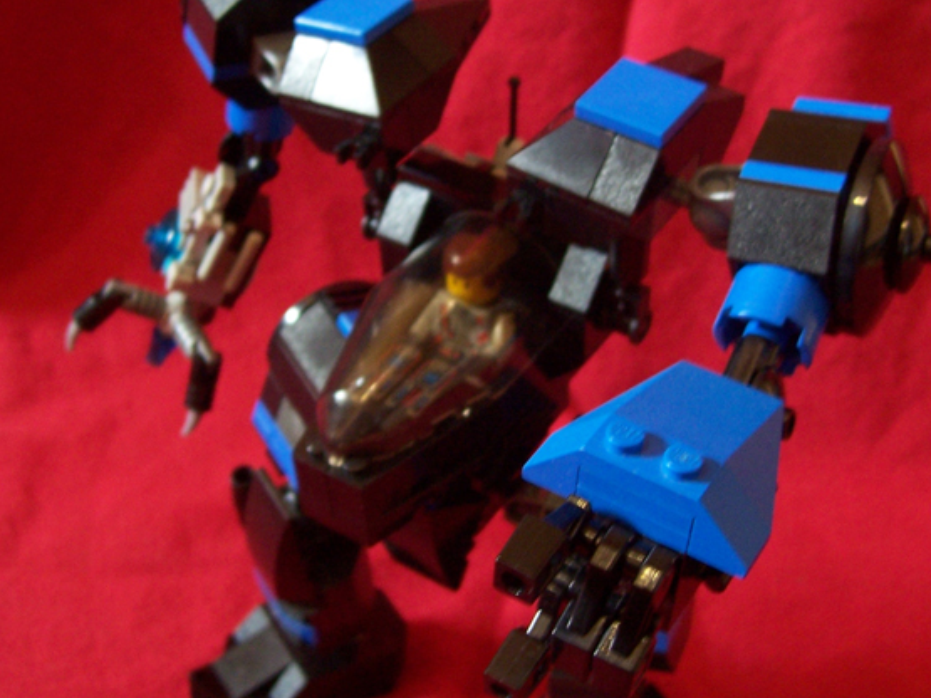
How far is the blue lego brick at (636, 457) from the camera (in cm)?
17.6
